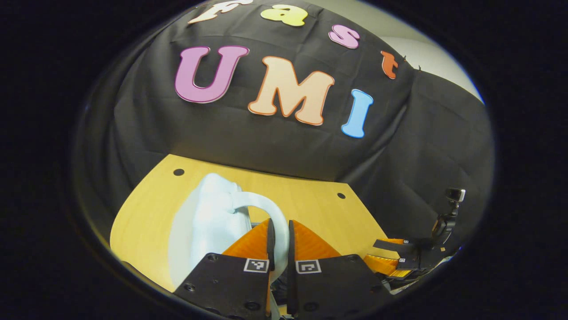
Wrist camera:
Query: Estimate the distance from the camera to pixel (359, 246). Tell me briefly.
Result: Around 0.41 meters.
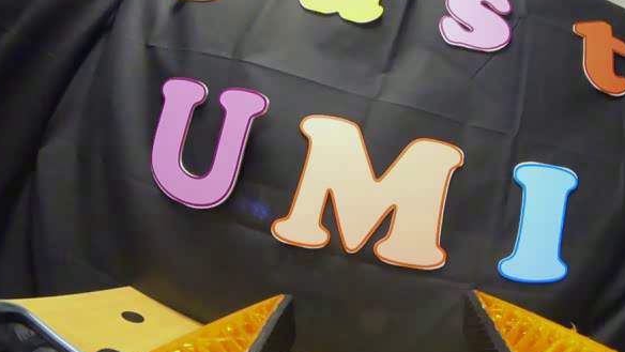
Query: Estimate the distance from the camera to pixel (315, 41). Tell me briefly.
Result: Around 0.79 meters.
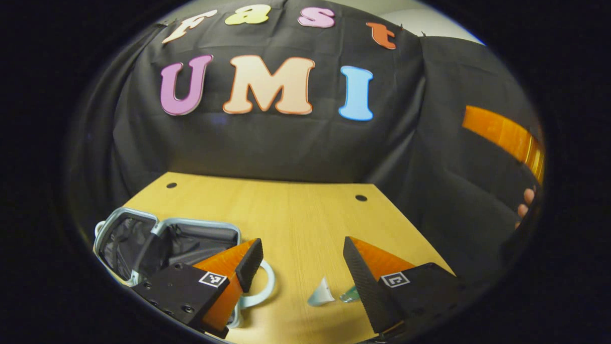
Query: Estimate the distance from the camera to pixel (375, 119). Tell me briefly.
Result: Around 0.64 meters.
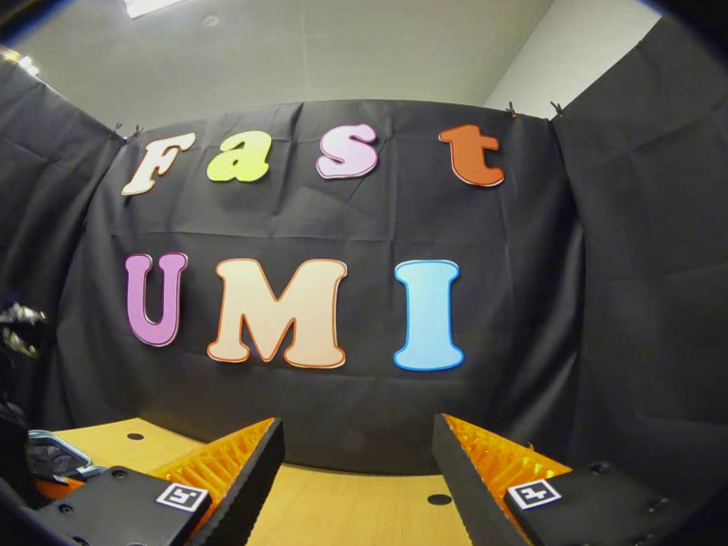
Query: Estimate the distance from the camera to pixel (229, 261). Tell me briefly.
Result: Around 0.79 meters.
